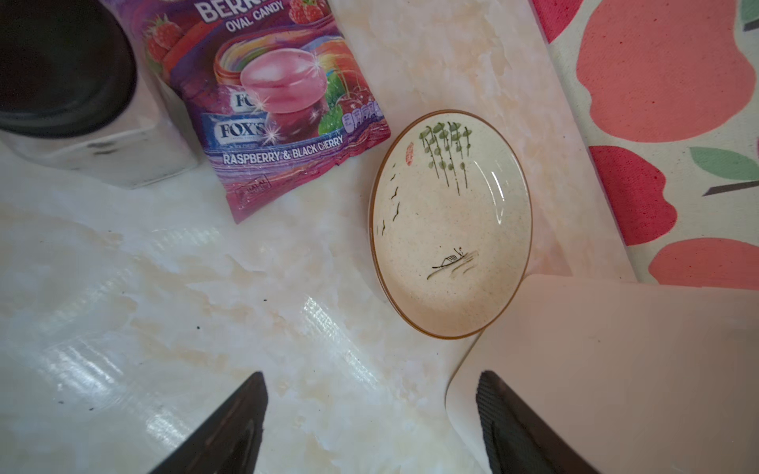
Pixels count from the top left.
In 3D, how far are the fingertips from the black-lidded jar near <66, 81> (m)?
about 0.119 m

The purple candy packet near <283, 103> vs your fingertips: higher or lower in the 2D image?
higher

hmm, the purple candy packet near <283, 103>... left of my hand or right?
left

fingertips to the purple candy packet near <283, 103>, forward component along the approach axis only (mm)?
about 111 mm

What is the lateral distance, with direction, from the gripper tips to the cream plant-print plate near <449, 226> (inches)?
right: 2.8 in

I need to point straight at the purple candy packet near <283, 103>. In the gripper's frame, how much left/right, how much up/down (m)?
left: 0.054 m / up: 0.081 m

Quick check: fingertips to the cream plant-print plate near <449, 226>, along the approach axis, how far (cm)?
about 16.2 cm

